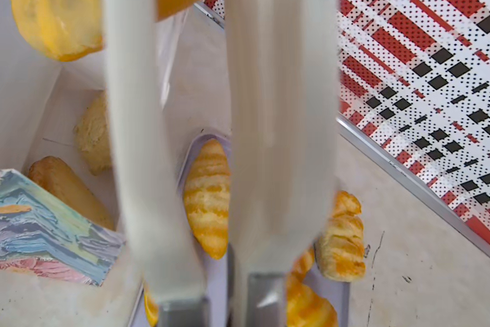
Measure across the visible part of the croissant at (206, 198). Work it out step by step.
Actual span ≈ 12.9 cm
Edge pixels: (205, 251), (208, 141)
Span in the image = √((208 − 205)² + (251 − 141)²) = 110 px
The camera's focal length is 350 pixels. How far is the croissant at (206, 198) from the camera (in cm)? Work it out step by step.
Depth = focal length × actual span ÷ span in the image = 350 × 12.9 ÷ 110 = 41.0 cm
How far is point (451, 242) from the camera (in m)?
0.58
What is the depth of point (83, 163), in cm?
41.8
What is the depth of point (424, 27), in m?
0.47
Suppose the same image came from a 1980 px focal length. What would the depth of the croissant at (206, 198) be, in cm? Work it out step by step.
Depth = focal length × actual span ÷ span in the image = 1980 × 12.9 ÷ 110 = 232.2 cm
